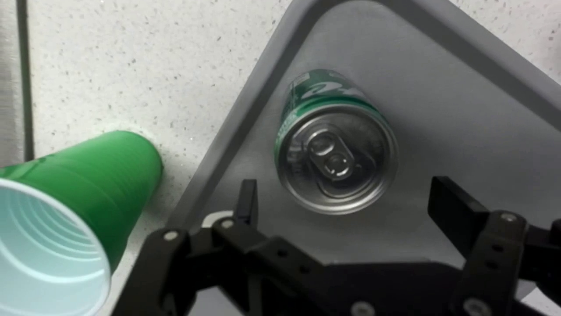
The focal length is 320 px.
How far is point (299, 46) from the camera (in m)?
0.222
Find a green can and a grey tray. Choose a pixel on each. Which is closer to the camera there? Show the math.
Green can: pixel (335, 144), depth ≈ 13.9 cm
Grey tray: pixel (466, 99), depth ≈ 23.5 cm
Compare the depths: 13.9 < 23.5
Closer: green can
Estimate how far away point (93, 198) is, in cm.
16.2
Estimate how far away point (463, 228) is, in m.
0.131
